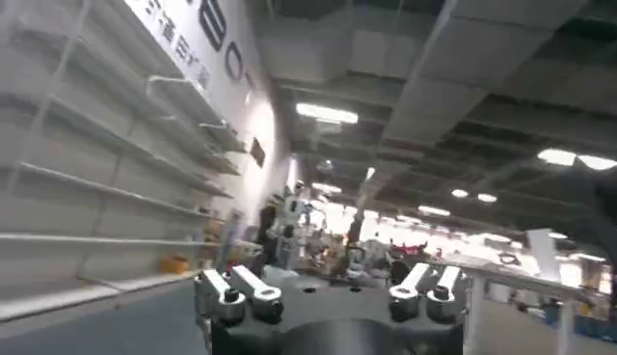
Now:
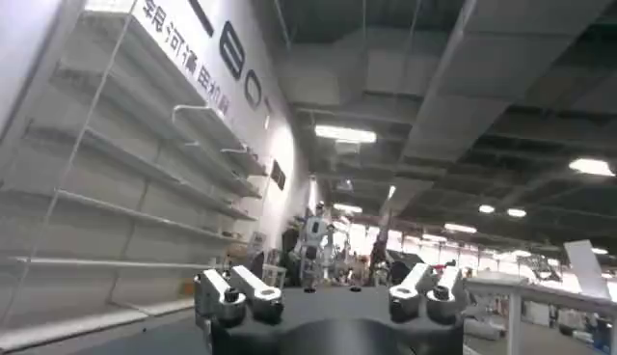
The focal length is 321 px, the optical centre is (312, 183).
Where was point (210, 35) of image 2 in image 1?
[189, 2]
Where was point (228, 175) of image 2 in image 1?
[206, 150]
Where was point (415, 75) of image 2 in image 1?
[399, 58]
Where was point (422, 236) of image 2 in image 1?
[397, 217]
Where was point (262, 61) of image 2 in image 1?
[245, 33]
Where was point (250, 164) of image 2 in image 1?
[228, 140]
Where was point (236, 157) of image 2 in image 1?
[215, 133]
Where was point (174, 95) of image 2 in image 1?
[150, 66]
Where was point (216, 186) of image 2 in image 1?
[193, 162]
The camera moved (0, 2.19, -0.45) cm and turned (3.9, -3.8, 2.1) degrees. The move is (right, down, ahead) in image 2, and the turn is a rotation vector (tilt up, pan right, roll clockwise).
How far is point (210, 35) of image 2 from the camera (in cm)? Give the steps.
Match in image 1: (189, 2)
Lens distortion: small
Without the rotation = (189, 2) rotated by (-3.9, 3.8, -2.1) degrees = (211, 37)
Parallax in y = 37 - 35 = 2 px, too small to triangulate
Depth ≈ 299.9 cm
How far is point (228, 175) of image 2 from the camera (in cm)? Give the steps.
Match in image 1: (206, 150)
Lens distortion: small
Without the rotation = (206, 150) rotated by (-3.9, 3.8, -2.1) degrees = (229, 176)
Parallax in x = 229 - 228 = 1 px, too small to triangulate
Depth ≈ 336.3 cm
